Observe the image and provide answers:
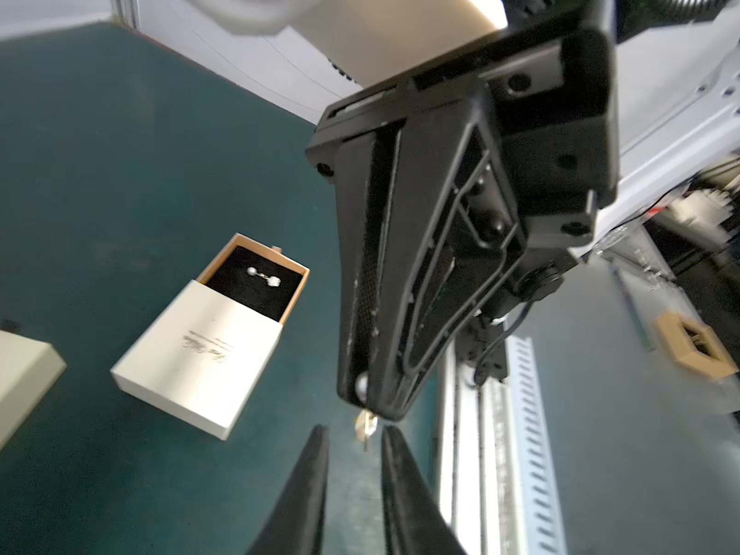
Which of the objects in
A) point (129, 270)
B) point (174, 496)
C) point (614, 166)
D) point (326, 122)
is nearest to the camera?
point (614, 166)

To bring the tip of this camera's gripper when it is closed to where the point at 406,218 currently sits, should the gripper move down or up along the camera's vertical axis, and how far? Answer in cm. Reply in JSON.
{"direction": "up", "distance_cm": 6.3}

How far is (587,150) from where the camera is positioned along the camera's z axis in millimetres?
86

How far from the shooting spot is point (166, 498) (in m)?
0.215

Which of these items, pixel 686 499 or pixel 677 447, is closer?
pixel 686 499

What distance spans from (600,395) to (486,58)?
0.495 meters

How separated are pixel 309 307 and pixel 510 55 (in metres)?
0.297

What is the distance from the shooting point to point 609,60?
7.6 cm

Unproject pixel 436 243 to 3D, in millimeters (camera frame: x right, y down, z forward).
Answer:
(18, -9, 87)

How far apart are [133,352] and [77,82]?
1.386 ft

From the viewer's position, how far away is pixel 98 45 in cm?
47.0

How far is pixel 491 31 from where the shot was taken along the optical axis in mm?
86

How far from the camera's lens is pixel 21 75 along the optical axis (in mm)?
375

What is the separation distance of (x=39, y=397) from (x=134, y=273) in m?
0.114

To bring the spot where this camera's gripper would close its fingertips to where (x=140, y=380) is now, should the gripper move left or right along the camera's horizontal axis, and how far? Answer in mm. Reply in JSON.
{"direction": "left", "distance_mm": 160}

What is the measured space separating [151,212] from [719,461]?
31.12 inches

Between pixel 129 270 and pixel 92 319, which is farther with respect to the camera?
pixel 129 270

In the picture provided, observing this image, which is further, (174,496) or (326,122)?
(174,496)

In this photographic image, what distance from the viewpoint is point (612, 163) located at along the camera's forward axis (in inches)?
3.41

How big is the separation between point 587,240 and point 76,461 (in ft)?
1.040

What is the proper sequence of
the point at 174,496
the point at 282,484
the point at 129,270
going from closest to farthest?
the point at 174,496 → the point at 282,484 → the point at 129,270

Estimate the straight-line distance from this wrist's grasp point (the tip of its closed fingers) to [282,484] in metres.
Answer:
0.194

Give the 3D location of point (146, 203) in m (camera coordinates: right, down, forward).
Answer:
(-0.253, -0.079, 0.339)

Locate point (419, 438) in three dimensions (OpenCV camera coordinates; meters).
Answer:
(0.048, 0.148, 0.313)

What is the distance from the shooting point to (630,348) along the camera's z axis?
0.529 metres

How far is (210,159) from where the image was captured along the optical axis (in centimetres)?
41.6

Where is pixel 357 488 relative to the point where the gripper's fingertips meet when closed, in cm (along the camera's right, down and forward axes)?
(-0.7, 11.7, 16.9)
